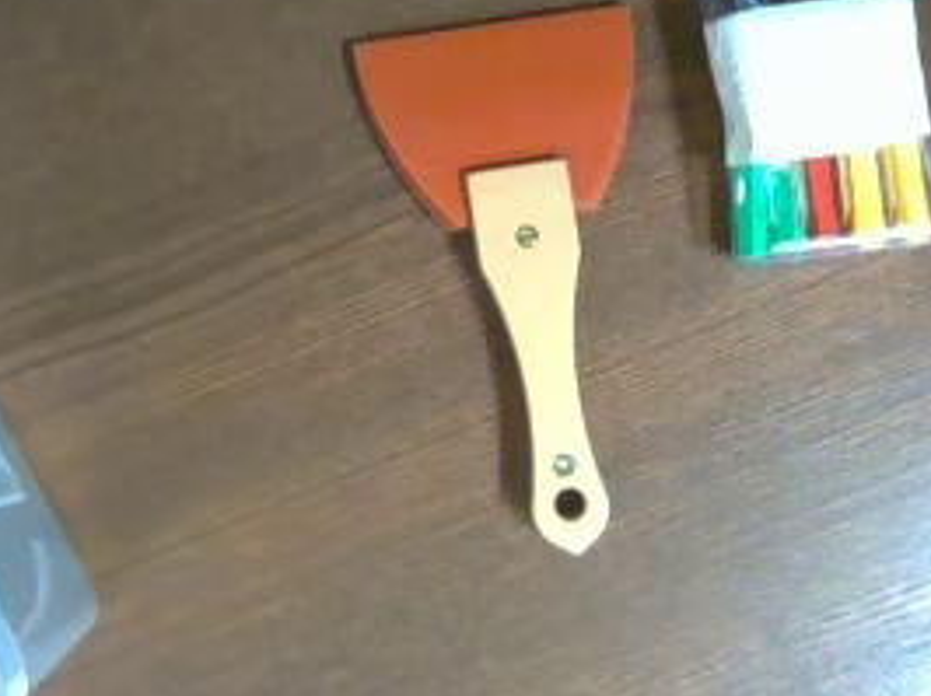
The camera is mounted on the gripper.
[request] At what distance from the camera does the wooden handle seen at (523, 194) appear in cm? Number only.
[reply] 38.2
[request] I need the width of the label seen at (817, 61). [cm] Number only.
[reply] 6.6
[request] what depth is the orange blade seen at (498, 92) at
[cm] Number only.
[reply] 39.4
